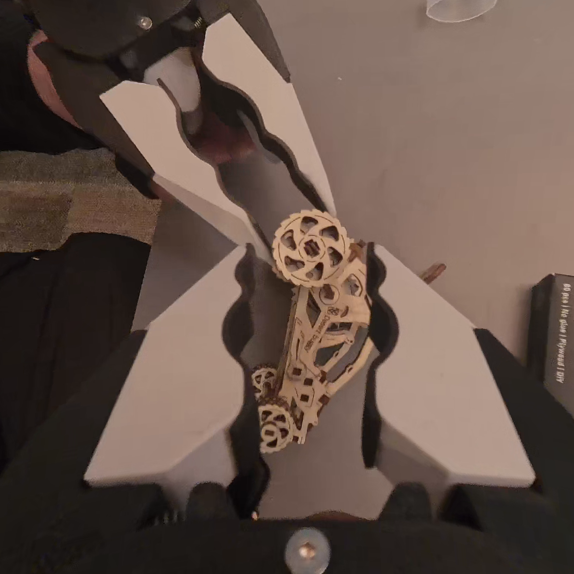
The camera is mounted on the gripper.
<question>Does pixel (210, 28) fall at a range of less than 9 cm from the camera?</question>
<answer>Nope</answer>
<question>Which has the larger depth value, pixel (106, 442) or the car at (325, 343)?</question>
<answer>The car at (325, 343)</answer>
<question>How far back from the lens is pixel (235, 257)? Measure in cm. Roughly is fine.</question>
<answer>Approximately 12 cm</answer>
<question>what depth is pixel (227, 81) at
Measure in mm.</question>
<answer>Approximately 175 mm</answer>
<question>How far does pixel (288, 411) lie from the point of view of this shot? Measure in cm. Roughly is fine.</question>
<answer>Approximately 18 cm</answer>
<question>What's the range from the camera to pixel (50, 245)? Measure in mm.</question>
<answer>Approximately 1195 mm</answer>
